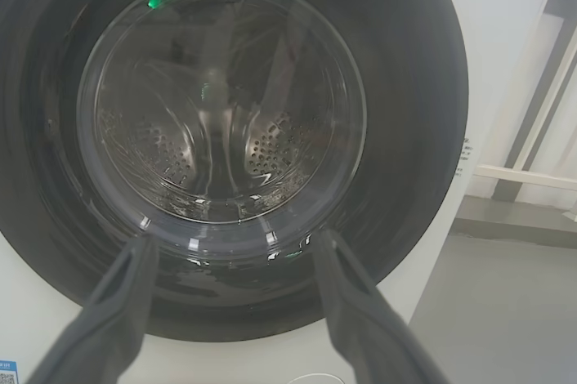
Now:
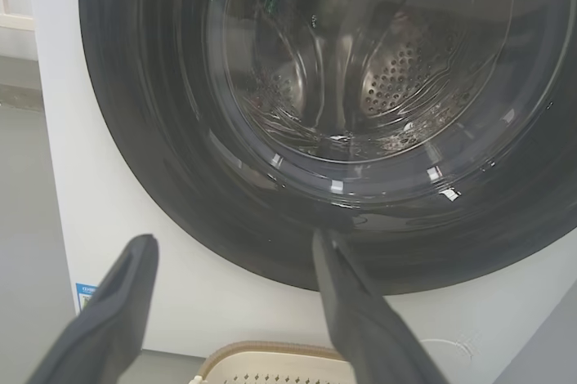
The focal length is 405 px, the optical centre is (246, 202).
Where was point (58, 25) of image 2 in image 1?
out of view
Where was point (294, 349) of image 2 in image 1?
out of view
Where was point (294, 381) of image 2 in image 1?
out of view
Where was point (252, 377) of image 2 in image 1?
out of view
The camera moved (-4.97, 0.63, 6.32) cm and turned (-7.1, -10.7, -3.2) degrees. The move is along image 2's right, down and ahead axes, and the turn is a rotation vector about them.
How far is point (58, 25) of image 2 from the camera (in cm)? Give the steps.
In image 1: out of view, so can't triangulate
Estimated depth ~ 33.7 cm
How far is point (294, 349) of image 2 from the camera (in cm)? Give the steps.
In image 1: out of view, so can't triangulate
Estimated depth ~ 46.1 cm
